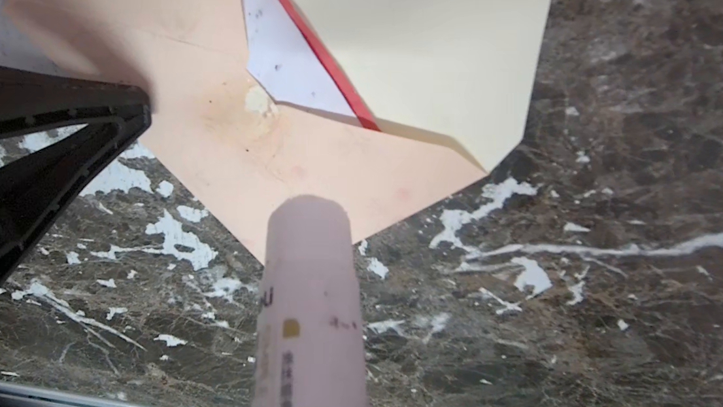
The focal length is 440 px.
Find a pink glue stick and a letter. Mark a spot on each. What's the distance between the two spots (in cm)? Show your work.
Pink glue stick: pixel (308, 301), depth ≈ 9.6 cm
Letter: pixel (285, 57), depth ≈ 15.8 cm
Difference across the image ≈ 6.3 cm
Depth difference = 15.8 - 9.6 = 6.2 cm
Straight-line distance = √(difference across the image² + depth difference²) = √(6.3² + 6.2²) = 8.8 cm
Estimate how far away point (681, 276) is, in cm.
19.4
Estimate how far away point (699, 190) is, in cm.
16.9
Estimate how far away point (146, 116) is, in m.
0.173
